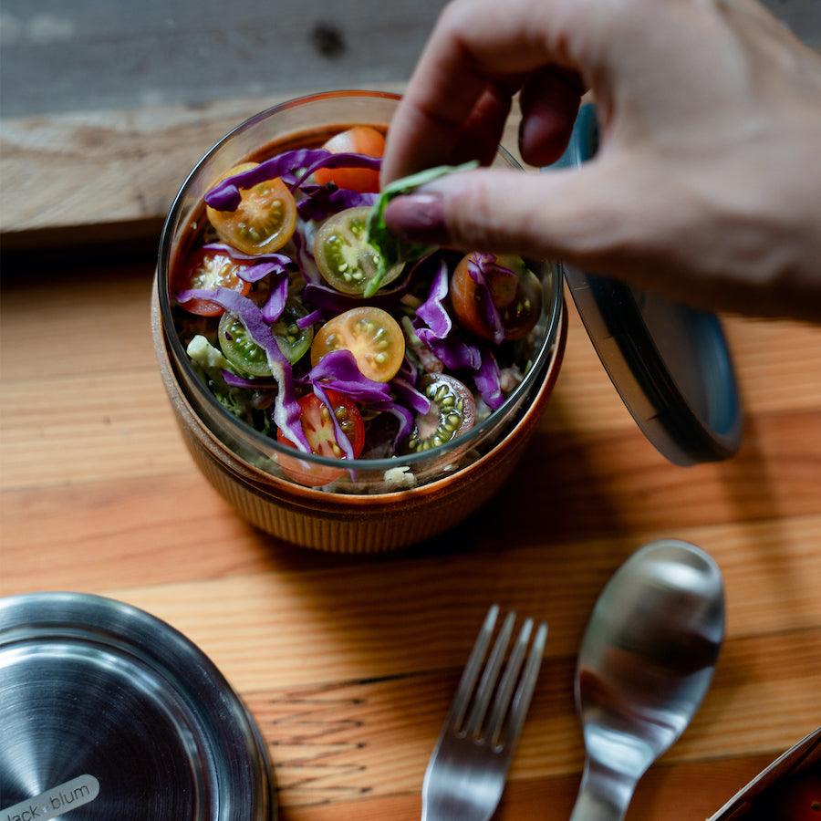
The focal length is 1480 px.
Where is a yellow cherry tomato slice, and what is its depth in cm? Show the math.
Location: (256, 215)
Endpoints: (214, 227), (296, 204)
Apparent size = √((296 − 214)² + (227 − 204)²) = 85 px
Real size ≈ 2.7 cm
Depth = focal length × real size / apparent size = 1480 × 2.7 / 85 = 47.0 cm
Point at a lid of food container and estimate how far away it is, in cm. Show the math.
Location: (658, 351)
Endpoints: (562, 157), (712, 461)
Apparent size = √((712 − 562)² + (461 − 157)²) = 339 px
Real size ≈ 11.3 cm
Depth = focal length × real size / apparent size = 1480 × 11.3 / 339 = 49.3 cm
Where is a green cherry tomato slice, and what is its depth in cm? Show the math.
Location: (255, 353)
Endpoints: (223, 350), (313, 330)
Apparent size = √((313 − 223)² + (350 − 330)²) = 92 px
Real size ≈ 2.9 cm
Depth = focal length × real size / apparent size = 1480 × 2.9 / 92 = 46.7 cm
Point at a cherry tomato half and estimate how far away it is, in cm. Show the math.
Location: (323, 438)
Endpoints: (299, 483), (346, 396)
Apparent size = √((346 − 299)² + (483 − 396)²) = 99 px
Real size ≈ 3.1 cm
Depth = focal length × real size / apparent size = 1480 × 3.1 / 99 = 46.3 cm
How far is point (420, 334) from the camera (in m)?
0.479
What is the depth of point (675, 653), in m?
0.534
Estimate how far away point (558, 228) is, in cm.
38.7
